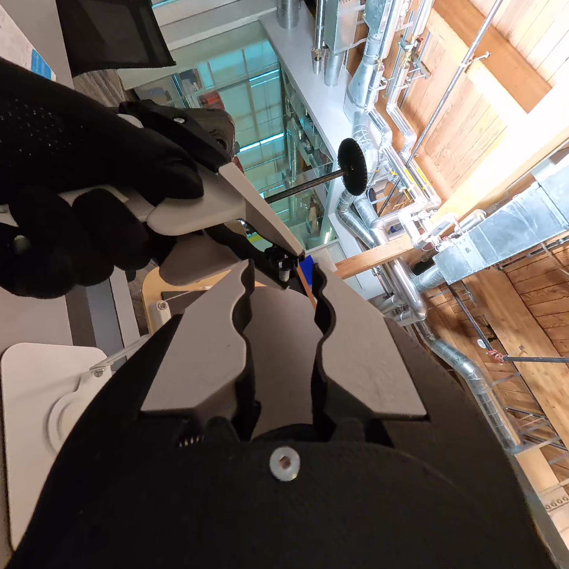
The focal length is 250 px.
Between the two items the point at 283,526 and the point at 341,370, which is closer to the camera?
the point at 283,526

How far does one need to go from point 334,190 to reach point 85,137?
161.88 inches

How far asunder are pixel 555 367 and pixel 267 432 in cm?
351.5

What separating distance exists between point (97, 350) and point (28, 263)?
1.270 ft

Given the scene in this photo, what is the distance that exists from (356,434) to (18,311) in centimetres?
45.8

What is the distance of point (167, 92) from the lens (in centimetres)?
430.6

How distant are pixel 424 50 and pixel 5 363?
4045 millimetres

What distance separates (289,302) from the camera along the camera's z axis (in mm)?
530

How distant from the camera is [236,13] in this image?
3968mm

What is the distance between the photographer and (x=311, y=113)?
358.9 cm

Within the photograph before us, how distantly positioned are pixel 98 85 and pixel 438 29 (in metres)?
3.588

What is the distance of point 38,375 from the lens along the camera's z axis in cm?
31.8

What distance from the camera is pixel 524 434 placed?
3.118 m

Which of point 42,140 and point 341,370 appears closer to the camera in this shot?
point 341,370

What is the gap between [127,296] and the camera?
1.948 feet

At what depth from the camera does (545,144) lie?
5.191 ft

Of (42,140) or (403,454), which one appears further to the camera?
(42,140)

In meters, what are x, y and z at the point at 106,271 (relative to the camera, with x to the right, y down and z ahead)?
(-0.102, -0.007, 0.145)

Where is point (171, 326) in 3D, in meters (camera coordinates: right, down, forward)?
(-0.039, 0.015, 0.088)

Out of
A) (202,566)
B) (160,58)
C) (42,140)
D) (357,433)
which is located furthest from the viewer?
(160,58)

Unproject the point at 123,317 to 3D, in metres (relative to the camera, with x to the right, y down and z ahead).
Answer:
(-0.348, 0.073, 0.550)

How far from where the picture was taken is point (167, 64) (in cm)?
120.5

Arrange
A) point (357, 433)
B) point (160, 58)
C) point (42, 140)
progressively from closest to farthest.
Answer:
point (357, 433)
point (42, 140)
point (160, 58)
